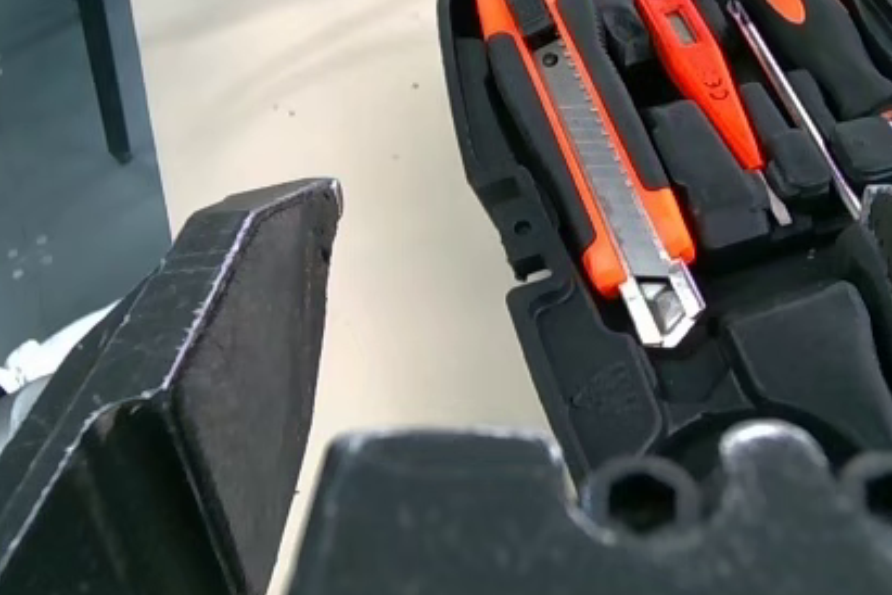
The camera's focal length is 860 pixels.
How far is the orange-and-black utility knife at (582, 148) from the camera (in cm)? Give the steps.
Actual size ≈ 3.1 cm
Edge pixels: (539, 167), (641, 125)
Apparent size = √((641 − 539)² + (167 − 125)²) = 110 px
Distance = focal length × actual size / apparent size = 860 × 3.1 / 110 = 24.2 cm
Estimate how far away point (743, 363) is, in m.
0.21
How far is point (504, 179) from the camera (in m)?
0.24
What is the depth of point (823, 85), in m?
0.26
